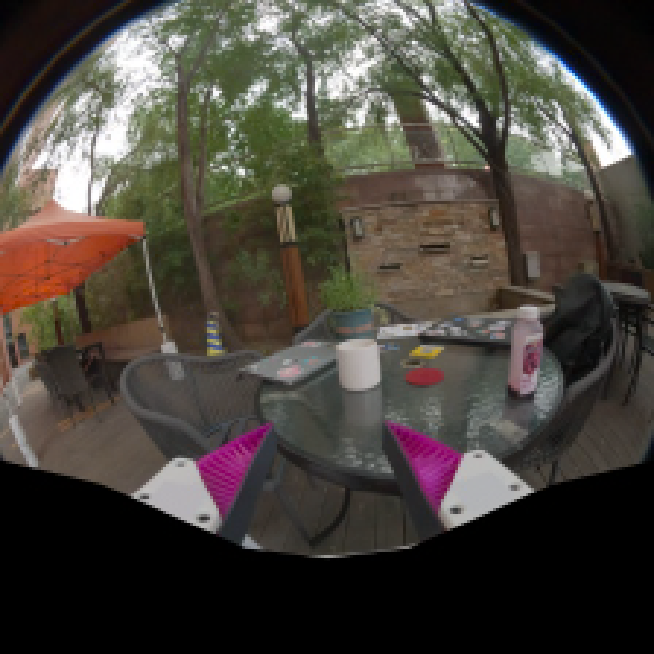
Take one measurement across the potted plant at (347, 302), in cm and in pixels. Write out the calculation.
Actual span: about 16.1 cm
Edges: (325, 302), (372, 302)
Apparent span = 372 - 325 = 47 px
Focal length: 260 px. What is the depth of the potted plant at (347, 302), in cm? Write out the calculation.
Distance from the camera = focal length * actual span / apparent span = 260 * 16.1 / 47 = 89.1 cm
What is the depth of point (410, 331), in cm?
90.3
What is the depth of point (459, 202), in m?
3.154
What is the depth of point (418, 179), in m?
3.192
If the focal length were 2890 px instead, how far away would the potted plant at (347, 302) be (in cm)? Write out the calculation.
Distance from the camera = focal length * actual span / apparent span = 2890 * 16.1 / 47 = 990.0 cm
